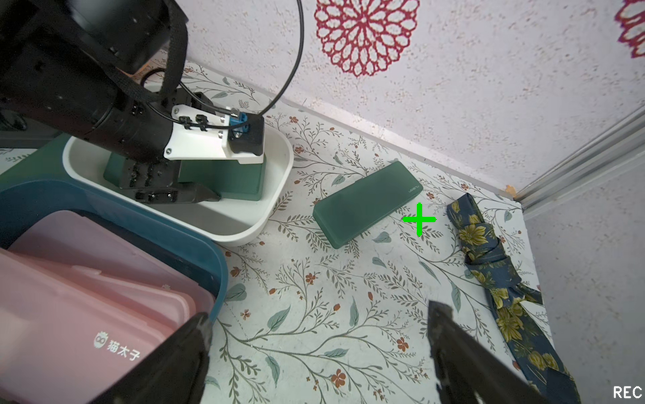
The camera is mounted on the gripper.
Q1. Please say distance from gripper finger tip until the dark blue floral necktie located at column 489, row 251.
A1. 13.7 in.

